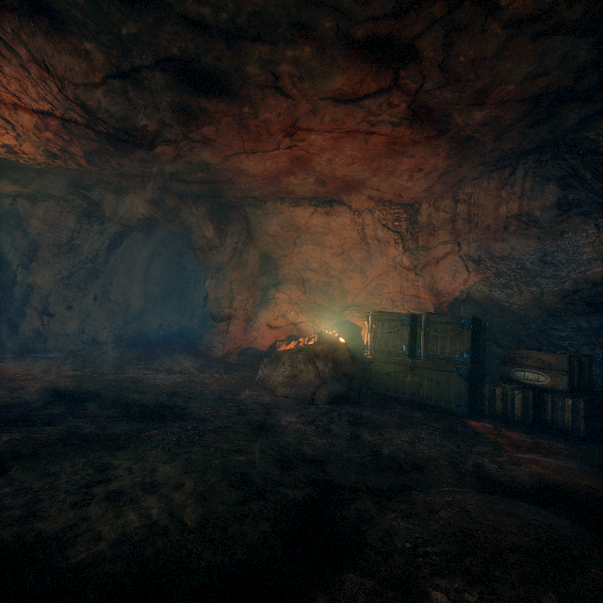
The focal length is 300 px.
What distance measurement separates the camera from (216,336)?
33.1ft

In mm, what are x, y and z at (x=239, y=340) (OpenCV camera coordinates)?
(-2061, 1306, 10070)

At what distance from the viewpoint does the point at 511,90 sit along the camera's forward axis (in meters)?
4.09

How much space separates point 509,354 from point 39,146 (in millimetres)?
10022

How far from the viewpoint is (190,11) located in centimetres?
347

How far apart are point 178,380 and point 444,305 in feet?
25.2

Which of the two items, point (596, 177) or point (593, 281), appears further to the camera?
point (593, 281)

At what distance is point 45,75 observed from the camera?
4.33 meters

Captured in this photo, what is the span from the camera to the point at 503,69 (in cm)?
379

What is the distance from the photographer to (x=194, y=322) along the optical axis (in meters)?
19.0

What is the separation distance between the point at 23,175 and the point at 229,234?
551 cm

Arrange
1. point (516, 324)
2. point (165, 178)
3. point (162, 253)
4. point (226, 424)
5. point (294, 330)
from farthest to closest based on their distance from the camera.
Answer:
point (162, 253) → point (294, 330) → point (165, 178) → point (516, 324) → point (226, 424)

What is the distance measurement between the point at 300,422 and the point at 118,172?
22.8ft

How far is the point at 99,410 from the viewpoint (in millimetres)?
4633

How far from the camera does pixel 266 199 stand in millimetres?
9258

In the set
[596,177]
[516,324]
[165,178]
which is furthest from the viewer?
[165,178]

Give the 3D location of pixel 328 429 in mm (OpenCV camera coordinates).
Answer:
(381, 1810, 4273)

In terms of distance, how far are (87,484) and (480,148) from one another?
25.1 feet

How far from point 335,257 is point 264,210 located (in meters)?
2.78

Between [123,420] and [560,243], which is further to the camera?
[560,243]

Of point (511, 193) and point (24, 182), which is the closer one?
point (511, 193)

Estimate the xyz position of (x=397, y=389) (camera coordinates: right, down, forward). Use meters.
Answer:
(1.94, 1.79, 6.12)

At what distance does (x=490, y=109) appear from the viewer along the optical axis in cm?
449
